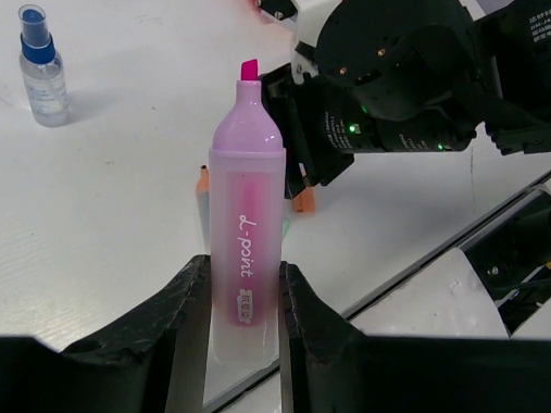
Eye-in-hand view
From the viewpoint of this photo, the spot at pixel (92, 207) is 0.386 meters away.
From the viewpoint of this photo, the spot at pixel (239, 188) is 0.123 meters away.
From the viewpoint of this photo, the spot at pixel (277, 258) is 0.137 meters away.
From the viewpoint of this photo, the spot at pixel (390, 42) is 0.207 meters away.
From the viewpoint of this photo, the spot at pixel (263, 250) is 0.131 meters away.
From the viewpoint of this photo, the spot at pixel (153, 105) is 0.444 meters away.
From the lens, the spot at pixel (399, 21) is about 0.206 meters away.
